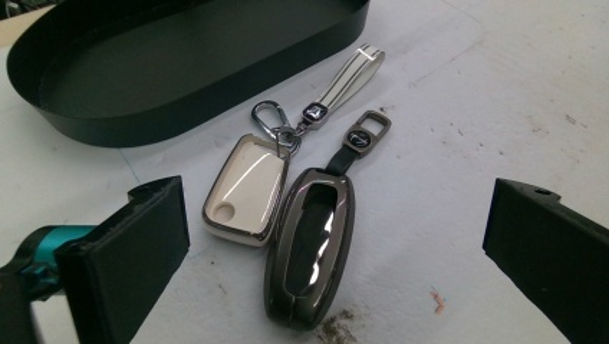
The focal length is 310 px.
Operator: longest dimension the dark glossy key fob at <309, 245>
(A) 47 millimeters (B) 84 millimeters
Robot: B
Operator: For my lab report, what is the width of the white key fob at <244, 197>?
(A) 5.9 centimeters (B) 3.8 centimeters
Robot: B
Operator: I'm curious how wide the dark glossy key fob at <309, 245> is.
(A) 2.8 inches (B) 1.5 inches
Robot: B
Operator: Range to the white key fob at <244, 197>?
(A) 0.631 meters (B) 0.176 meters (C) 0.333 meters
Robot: B
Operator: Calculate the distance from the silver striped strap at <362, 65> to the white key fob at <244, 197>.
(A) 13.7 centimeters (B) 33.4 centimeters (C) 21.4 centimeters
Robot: A
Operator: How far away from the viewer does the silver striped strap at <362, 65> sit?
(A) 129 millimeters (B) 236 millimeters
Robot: B
